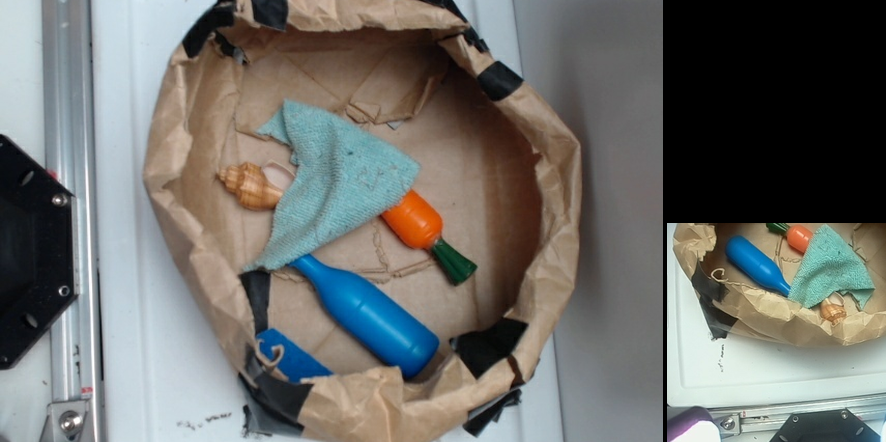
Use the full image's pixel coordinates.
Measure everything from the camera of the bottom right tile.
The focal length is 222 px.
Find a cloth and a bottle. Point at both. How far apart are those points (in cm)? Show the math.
Cloth: at (832, 272), depth ≈ 27.7 cm
Bottle: at (756, 266), depth ≈ 28.0 cm
Difference in the image plane ≈ 9.6 cm
Depth difference = 28.0 − 27.7 = 0.3 cm
Straight-line distance = √(difference in the image plane² + depth difference²) = √(9.6² + 0.3²) = 9.6 cm
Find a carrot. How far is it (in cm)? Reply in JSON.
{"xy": [793, 234], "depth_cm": 29.5}
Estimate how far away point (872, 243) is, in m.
0.296
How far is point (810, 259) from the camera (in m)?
0.266
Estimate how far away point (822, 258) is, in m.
0.267
